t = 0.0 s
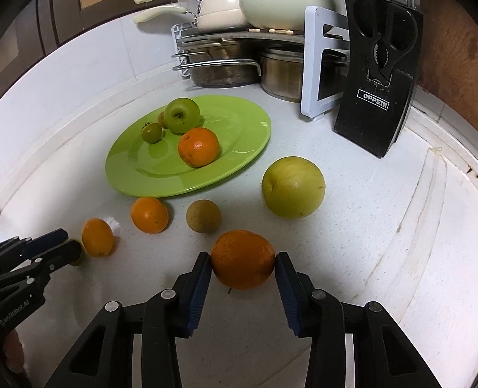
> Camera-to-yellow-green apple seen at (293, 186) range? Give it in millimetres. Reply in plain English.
134 millimetres or so.
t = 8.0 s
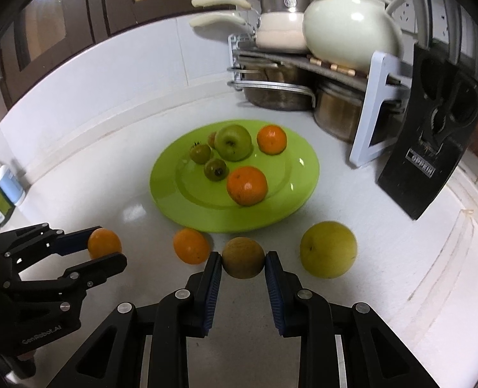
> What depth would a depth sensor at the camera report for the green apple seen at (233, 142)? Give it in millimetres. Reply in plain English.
Somewhere near 243 millimetres.
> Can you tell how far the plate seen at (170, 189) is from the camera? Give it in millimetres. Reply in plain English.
That's 234 millimetres.
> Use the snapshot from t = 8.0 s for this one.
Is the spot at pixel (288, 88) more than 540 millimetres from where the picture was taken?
No
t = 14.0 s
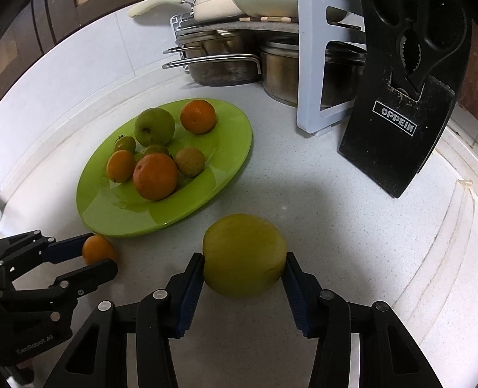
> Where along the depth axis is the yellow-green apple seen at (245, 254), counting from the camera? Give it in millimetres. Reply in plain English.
94 millimetres, roughly.
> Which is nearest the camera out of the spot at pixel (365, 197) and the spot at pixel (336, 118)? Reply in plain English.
I'd say the spot at pixel (365, 197).
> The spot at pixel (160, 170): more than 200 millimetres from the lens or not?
No
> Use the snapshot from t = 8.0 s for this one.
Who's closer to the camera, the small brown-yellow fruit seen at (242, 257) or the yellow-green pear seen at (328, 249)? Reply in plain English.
The nearer one is the small brown-yellow fruit.
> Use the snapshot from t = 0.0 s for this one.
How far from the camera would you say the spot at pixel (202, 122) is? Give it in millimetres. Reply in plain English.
Close to 271 millimetres.
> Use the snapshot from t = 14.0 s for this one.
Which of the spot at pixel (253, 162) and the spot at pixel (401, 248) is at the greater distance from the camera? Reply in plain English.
the spot at pixel (253, 162)
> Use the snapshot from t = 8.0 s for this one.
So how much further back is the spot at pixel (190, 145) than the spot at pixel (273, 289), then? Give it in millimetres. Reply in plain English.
211 millimetres, approximately.
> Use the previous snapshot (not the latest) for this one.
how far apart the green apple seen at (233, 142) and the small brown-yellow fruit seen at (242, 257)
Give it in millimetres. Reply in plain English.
Roughly 167 millimetres in a straight line.
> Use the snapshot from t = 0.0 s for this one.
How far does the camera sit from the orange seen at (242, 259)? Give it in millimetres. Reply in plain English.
Maybe 105 millimetres.
